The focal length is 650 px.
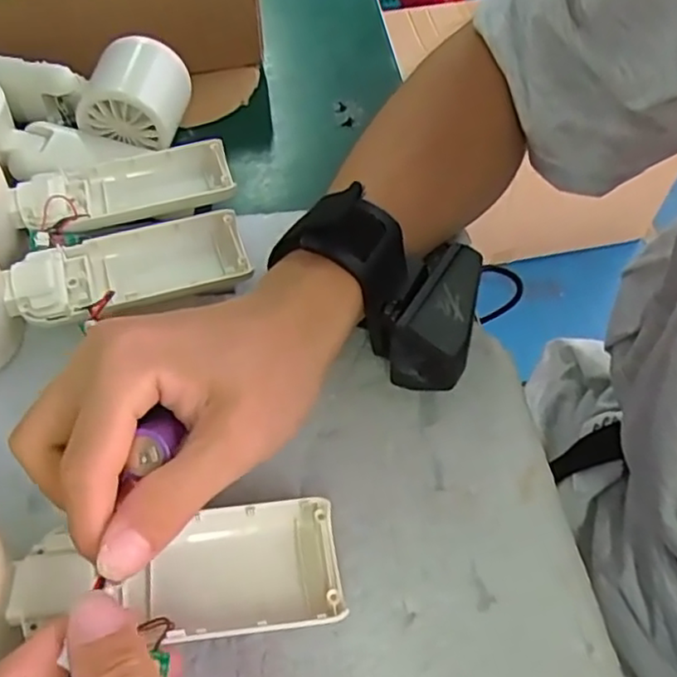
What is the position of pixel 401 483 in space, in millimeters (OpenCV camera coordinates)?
(25, 59, 269)

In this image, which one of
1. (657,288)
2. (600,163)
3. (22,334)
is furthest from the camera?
(657,288)

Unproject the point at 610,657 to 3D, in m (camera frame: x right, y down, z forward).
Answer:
(0.092, 0.109, 0.235)

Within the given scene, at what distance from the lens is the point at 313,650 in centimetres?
23.3

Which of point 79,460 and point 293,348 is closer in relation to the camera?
point 79,460

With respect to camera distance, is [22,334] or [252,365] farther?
[22,334]

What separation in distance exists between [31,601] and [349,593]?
0.111 m

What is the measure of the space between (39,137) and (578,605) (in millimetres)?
344

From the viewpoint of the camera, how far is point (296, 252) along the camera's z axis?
0.276 metres

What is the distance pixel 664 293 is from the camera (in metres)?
0.365

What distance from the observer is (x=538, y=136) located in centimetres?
32.7

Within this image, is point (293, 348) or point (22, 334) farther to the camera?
point (22, 334)

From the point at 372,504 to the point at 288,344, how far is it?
0.259 feet

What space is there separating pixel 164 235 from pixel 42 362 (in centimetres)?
8.3

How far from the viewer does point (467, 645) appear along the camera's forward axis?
0.773 ft

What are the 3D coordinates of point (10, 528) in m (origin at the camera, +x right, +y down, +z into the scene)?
(-0.127, 0.073, 0.243)

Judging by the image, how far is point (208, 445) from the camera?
20.4 cm

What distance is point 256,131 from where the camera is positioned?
1.331 feet

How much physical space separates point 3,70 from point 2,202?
4.27 inches

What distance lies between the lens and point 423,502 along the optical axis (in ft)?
0.869

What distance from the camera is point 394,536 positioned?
0.258 meters

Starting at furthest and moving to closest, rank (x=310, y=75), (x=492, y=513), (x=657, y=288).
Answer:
(x=310, y=75) → (x=657, y=288) → (x=492, y=513)

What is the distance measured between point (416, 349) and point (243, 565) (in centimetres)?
10.5
